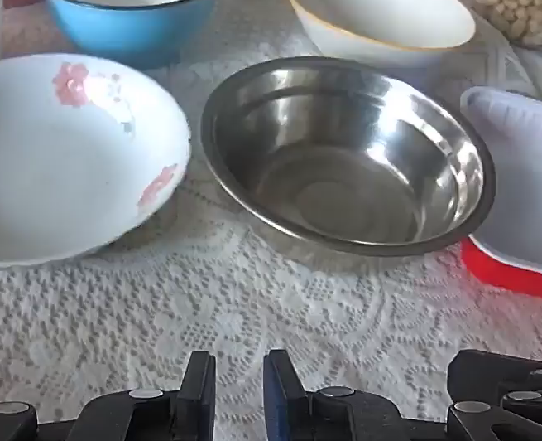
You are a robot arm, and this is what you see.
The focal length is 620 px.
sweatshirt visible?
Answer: nope
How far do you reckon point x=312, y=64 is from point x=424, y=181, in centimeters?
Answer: Best guess: 10.7 cm.
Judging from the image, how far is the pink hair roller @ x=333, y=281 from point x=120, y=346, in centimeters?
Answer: I'd need a view that shows the pink hair roller, and this one doesn't.
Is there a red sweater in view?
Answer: nope
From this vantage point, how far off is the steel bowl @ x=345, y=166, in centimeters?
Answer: It's roughly 42.0 cm from the lens.
